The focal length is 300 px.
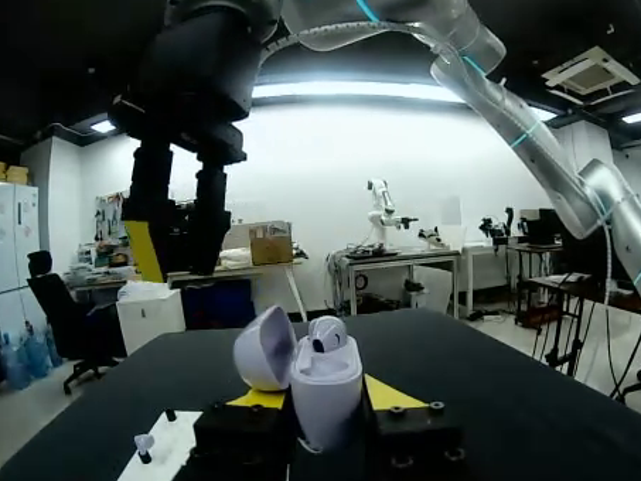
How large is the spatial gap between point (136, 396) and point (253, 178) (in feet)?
9.610

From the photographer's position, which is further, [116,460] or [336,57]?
[336,57]

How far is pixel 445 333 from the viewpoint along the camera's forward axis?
1.674 ft

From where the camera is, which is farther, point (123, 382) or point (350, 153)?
point (350, 153)

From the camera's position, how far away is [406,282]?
10.019 feet

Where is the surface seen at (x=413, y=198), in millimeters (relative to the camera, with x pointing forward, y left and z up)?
(3154, -1018, 470)

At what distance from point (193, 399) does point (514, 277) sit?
379.6 cm

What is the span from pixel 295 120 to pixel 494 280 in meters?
3.025

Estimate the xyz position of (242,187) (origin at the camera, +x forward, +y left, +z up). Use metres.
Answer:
(3.076, 0.825, 0.571)

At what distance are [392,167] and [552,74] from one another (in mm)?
2275

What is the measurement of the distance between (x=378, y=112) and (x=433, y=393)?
3380 millimetres

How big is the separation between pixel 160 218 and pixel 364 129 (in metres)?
3.324

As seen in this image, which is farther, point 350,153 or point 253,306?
point 350,153

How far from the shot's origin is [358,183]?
10.286 ft

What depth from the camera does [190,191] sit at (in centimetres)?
305.5

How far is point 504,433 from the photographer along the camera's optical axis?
0.668ft

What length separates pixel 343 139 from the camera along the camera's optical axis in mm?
3158

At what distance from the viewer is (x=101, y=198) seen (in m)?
2.975

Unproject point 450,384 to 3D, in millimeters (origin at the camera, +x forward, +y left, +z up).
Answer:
(325, -167, -182)

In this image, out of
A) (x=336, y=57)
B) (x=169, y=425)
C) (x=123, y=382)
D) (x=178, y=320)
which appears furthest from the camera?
(x=336, y=57)

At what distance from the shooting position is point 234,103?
17.7 cm

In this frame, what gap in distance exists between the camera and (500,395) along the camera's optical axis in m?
0.272

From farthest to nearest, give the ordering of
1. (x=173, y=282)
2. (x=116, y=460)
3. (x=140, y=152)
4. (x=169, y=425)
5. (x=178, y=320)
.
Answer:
(x=173, y=282) → (x=178, y=320) → (x=169, y=425) → (x=116, y=460) → (x=140, y=152)
